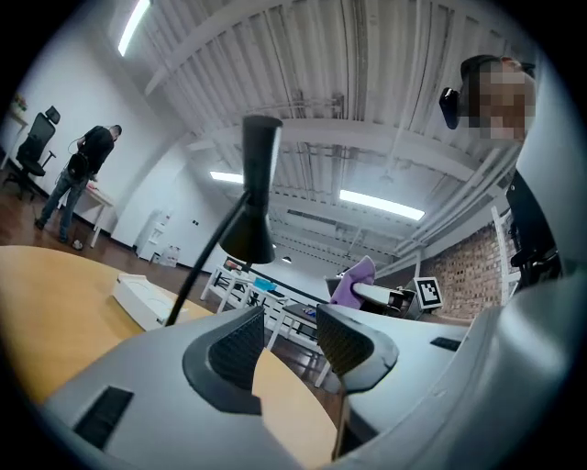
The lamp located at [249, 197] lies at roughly 19.4cm from the camera.
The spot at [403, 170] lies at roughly 157.1cm from the camera.
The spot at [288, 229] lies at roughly 467.8cm from the camera.
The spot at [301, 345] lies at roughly 203.5cm from the camera.
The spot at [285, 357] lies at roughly 154.4cm from the camera.
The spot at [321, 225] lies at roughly 370.4cm from the camera.
